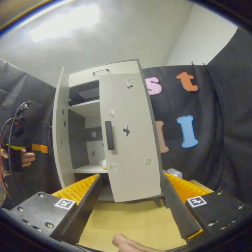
<question>Which one is closer to the lens, point <43, 119> or point <151, 137>, in this image?</question>
<answer>point <151, 137></answer>
<question>Say the depth of point <178, 103>. Give it in cm. Digits only.</question>
<answer>94.8</answer>
<question>Which would the camera see as farther away: point <151, 156> or point <182, 107>?</question>
<answer>point <182, 107></answer>
